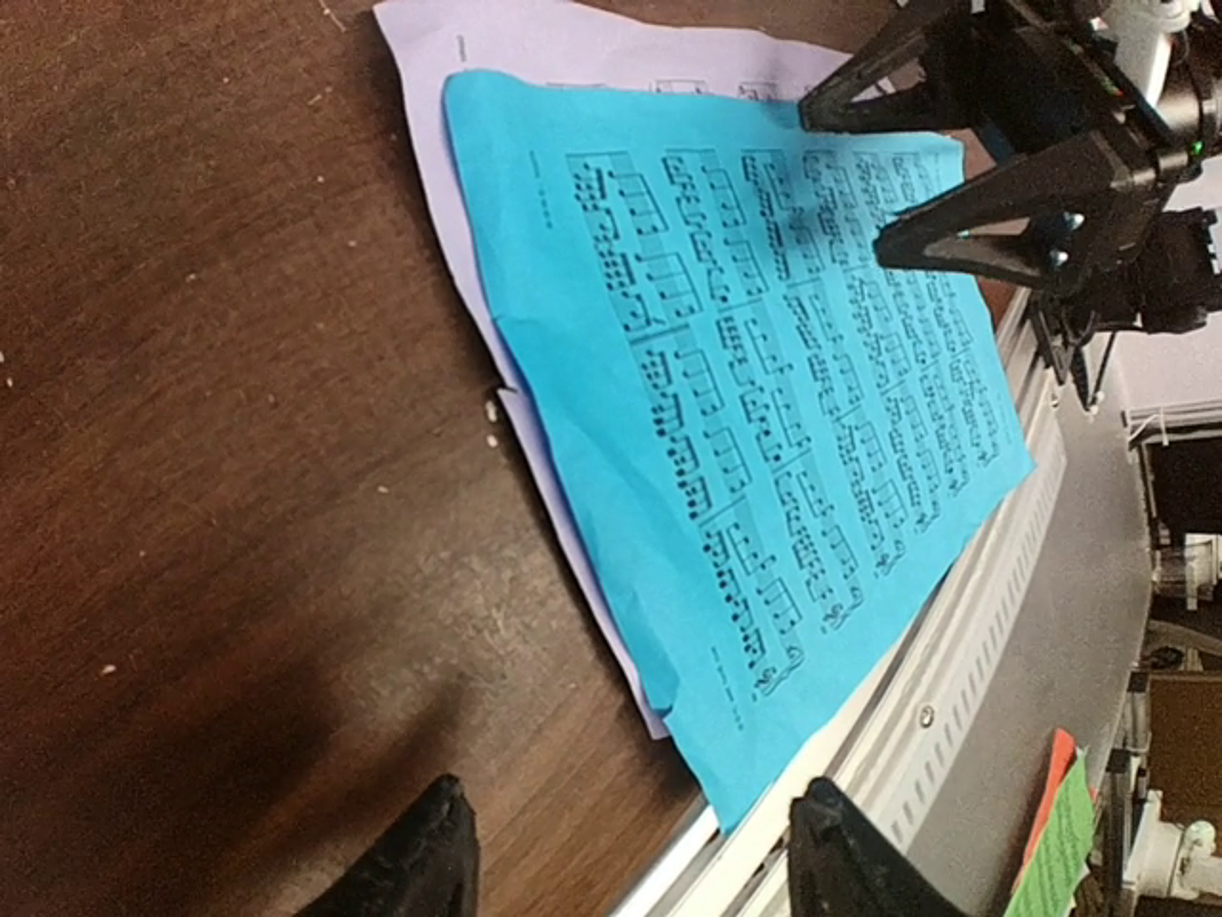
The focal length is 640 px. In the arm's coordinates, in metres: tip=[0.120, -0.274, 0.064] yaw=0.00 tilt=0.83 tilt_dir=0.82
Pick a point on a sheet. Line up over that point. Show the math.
Sheet: at (778, 415)
Spot straight below the gripper: (488, 735)
Offset right in the picture ≈ 0.097 m
Offset up in the picture ≈ 0.089 m
Picture right, in the arm's axes = (cos(yaw), sin(yaw)) = (cos(0.00), sin(0.00)) = (1.000, 0.000)
Picture up, in the arm's axes = (-sin(yaw), cos(yaw)) = (0.000, 1.000)
Move = offset right × picture right + offset up × picture up = 0.097 × (1.000, 0.000) + 0.089 × (0.000, 1.000) = (0.097, 0.089) m
Target = tip + move = (0.120, -0.274) + (0.097, 0.089) = (0.217, -0.185) m
Length of the move = √(0.097² + 0.089²) = 0.132 m
Lined up to begin with (within 0.02 m)? 0.132 ≥ 0.02, so no
